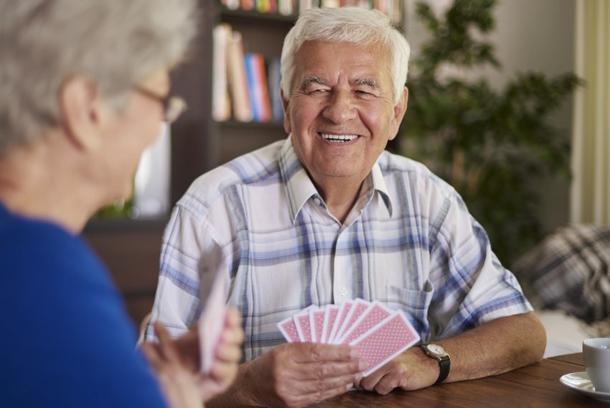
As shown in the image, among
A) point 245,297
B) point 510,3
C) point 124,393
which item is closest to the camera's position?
point 124,393

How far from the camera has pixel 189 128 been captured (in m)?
3.91

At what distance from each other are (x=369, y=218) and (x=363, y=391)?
544 mm

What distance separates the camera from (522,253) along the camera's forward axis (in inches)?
172

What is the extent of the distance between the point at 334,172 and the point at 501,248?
2.63m

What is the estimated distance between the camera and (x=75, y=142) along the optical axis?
2.00ft

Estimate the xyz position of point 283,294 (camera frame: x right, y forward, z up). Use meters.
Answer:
(-0.05, 1.69, -0.22)

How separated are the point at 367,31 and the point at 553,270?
2091 mm

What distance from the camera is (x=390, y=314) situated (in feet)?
4.56

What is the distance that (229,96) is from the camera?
3965mm

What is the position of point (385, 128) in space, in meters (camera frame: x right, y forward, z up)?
(0.20, 1.77, 0.19)

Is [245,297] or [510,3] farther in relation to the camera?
[510,3]

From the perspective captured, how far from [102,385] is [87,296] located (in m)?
0.07

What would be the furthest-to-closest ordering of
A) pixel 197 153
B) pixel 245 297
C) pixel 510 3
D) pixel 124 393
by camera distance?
pixel 510 3 → pixel 197 153 → pixel 245 297 → pixel 124 393

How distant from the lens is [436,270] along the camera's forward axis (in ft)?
5.96

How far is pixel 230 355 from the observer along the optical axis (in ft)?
2.41

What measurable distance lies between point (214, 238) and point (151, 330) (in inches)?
10.6

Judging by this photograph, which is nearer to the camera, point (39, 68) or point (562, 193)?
point (39, 68)

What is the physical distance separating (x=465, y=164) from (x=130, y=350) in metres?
3.94

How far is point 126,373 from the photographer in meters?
0.56

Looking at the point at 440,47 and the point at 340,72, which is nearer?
the point at 340,72

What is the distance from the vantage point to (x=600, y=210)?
395cm

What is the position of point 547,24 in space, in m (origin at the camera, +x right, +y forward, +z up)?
(1.55, 4.48, 1.14)
